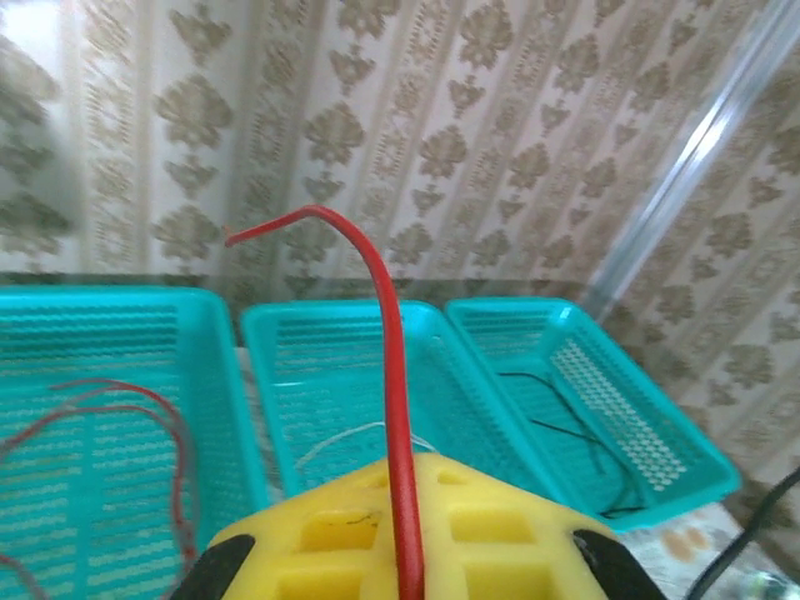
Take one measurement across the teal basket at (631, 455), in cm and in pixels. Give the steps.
Real span: about 35.6 cm
Opposite edges: (469, 300), (676, 514)
Apparent span = sqrt((676 - 469)^2 + (514 - 300)^2) = 298 px
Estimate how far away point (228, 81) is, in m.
0.454
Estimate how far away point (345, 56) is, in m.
0.480
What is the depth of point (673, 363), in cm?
80.4
